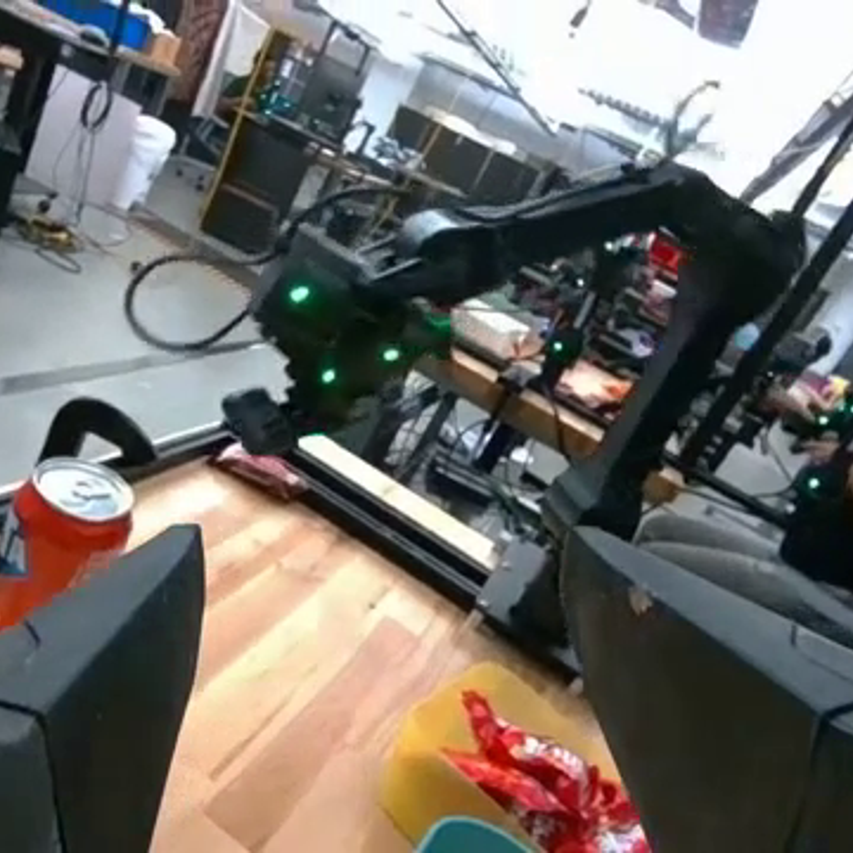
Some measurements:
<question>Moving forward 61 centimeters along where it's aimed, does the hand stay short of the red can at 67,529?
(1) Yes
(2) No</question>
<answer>(2) No</answer>
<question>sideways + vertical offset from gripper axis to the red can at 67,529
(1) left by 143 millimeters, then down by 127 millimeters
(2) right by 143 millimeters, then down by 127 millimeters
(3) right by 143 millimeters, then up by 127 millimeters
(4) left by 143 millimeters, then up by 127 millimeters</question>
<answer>(1) left by 143 millimeters, then down by 127 millimeters</answer>
